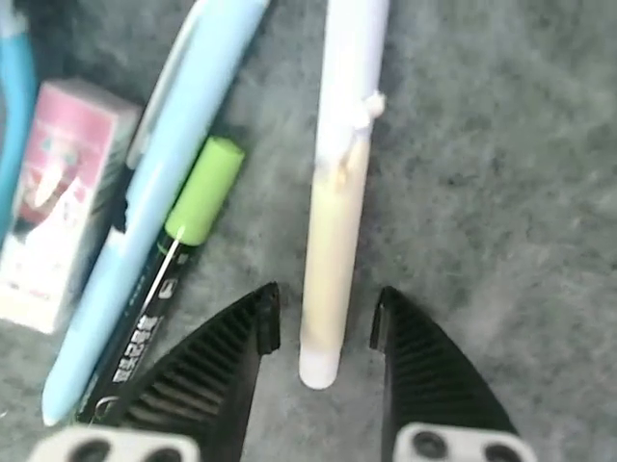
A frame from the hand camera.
Give the 3D distance separating the spot at pixel x=404, y=50 and the blue pen at pixel x=183, y=126. Use a full sentence. The spot at pixel x=404, y=50 and the blue pen at pixel x=183, y=126 are 0.051 meters apart.
Guess how far the blue pen at pixel x=183, y=126 is from the lens. Use a full sentence. Relative to the camera, the blue pen at pixel x=183, y=126 sits at a depth of 0.094 meters.
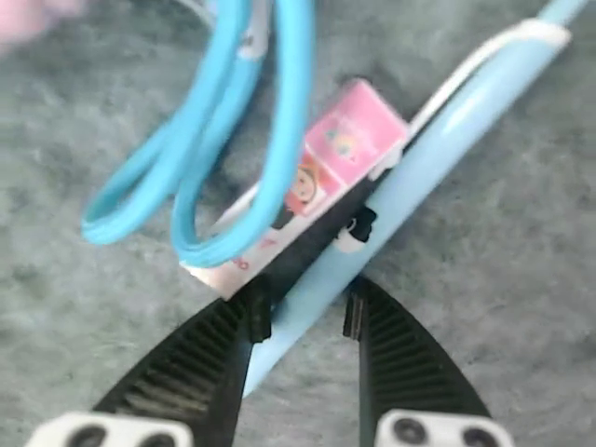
Give the 3D distance separating the pink eraser at pixel x=349, y=140 and the blue pen at pixel x=447, y=140. Use a full sentence. The pink eraser at pixel x=349, y=140 and the blue pen at pixel x=447, y=140 are 0.023 meters apart.
Guess how far the blue pen at pixel x=447, y=140 is from the lens. Use a full sentence. Relative to the camera, the blue pen at pixel x=447, y=140 sits at a depth of 0.094 meters.
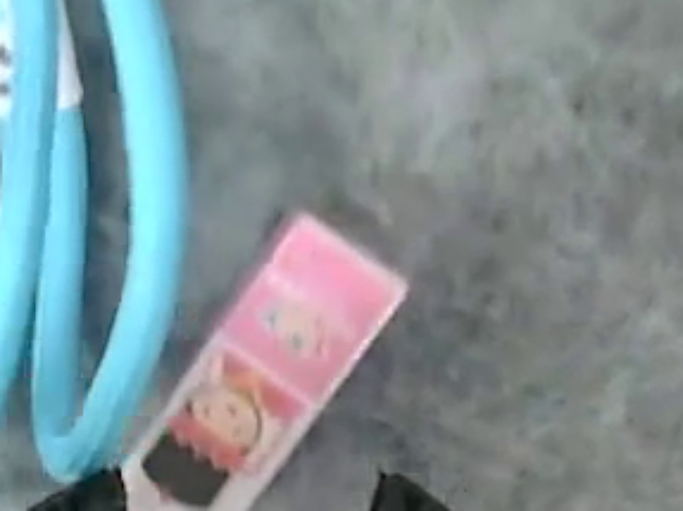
Give the 3D distance separating the spot at pixel x=386, y=212 and the small pink eraser at pixel x=258, y=402. Use a full sentence. The spot at pixel x=386, y=212 and the small pink eraser at pixel x=258, y=402 are 0.032 meters apart.
Guess how far the small pink eraser at pixel x=258, y=402 is from the lens. Use a full sentence. Relative to the camera, the small pink eraser at pixel x=258, y=402 sits at a depth of 0.125 meters.
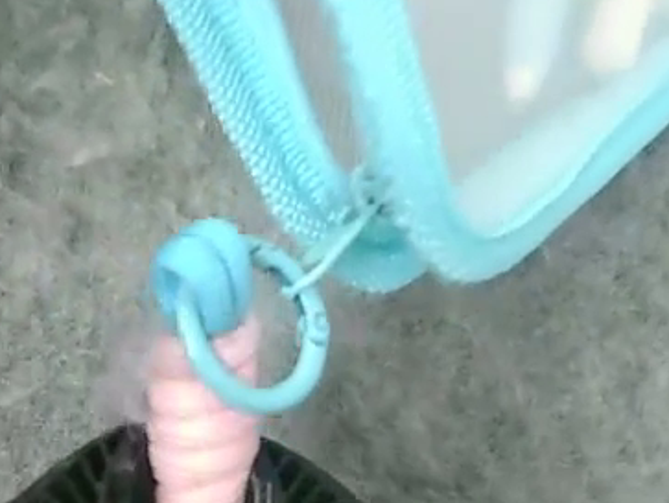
Give the 3D distance separating the spot at pixel x=218, y=467 and the spot at pixel x=80, y=107. Use a full sentence. The spot at pixel x=218, y=467 and the spot at pixel x=80, y=107 are 0.101 meters apart.
Guess how far the spot at pixel x=80, y=107 is from the lens. Use a full sentence. Relative to the camera, the spot at pixel x=80, y=107 sits at a depth of 0.187 meters.
